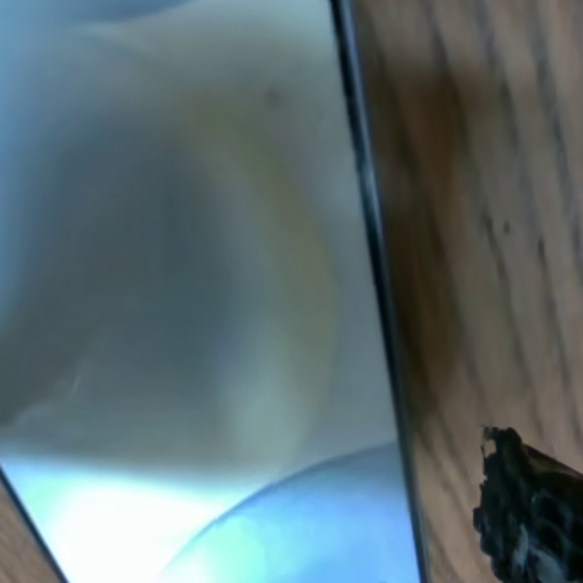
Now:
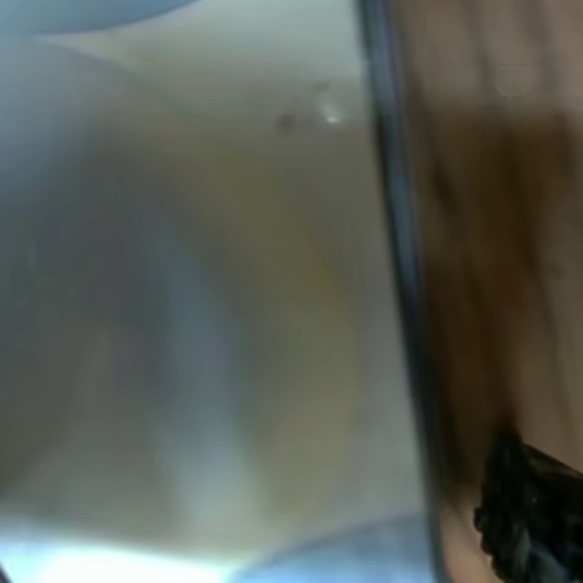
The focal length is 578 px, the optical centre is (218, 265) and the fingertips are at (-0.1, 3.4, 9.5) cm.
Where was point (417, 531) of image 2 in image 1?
[391, 461]
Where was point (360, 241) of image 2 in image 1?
[335, 198]
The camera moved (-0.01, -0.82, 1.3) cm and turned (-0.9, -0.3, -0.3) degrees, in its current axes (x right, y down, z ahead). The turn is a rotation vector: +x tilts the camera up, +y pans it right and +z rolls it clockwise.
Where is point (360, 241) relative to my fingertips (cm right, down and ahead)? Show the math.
Match in image 1: (335, 198)
Lens distortion: small
Corrected for the turn = (335, 198) rotated by (0.9, 0.3, 0.3) degrees = (339, 189)
Disparity in y = 189 − 241 = -52 px
Pixels from centre = 189 − 265 = -76 px
Depth = (focal length × move down − pixels from centre × move ahead) / disparity = (578 × (-0.82) − (-76) × 1.3) / (-52) = (-473.96 − (-98.8)) / (-52) = -375.16 / (-52) = 7.2 cm
Right of the camera = (x − centre x) × depth / focal length = (360 − 218) × 7.2 / 578 = 1.8 cm
Down from the camera = (y − centre y) × depth / focal length = (241 − 265) × 7.2 / 578 = -0.3 cm
Offset = (right, down, depth) − fingertips = (1.8, -0.3, 7.2) − (-0.1, 3.4, 9.5) = (1.9, -3.7, -2.3) cm
Would closing now pinch that exact spot? no
